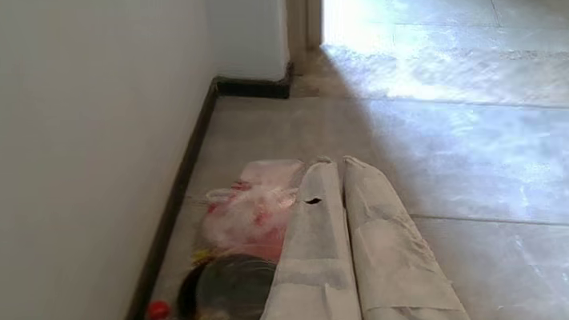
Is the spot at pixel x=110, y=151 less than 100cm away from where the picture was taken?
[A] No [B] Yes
B
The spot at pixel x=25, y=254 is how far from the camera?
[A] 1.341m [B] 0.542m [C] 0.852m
B
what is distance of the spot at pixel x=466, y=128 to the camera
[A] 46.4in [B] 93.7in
A
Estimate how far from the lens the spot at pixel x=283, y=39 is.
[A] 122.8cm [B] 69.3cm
A
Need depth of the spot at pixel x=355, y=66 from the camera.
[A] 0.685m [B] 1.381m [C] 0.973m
B
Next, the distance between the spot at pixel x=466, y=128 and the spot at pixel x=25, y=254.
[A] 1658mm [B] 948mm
B
